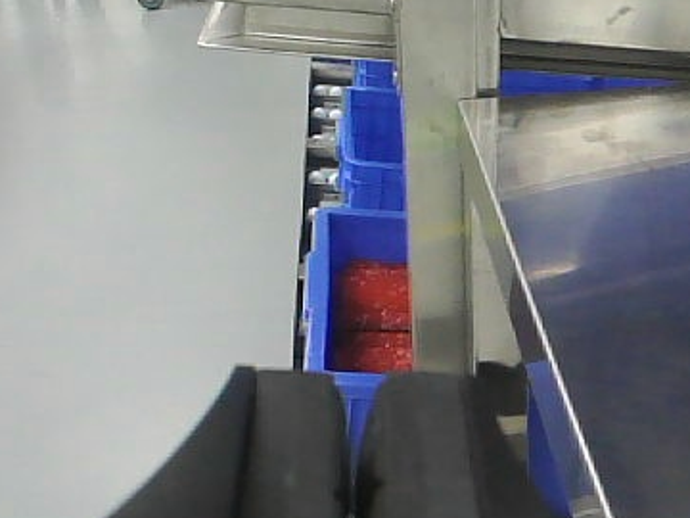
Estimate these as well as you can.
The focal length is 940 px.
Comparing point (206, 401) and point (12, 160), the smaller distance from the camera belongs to point (206, 401).
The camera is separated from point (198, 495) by 0.3 feet.
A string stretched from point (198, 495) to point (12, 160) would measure 8.4 feet.
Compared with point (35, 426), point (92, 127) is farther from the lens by 3.9 feet.
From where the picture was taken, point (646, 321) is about 1.2 feet away.
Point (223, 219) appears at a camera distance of 7.0 feet.
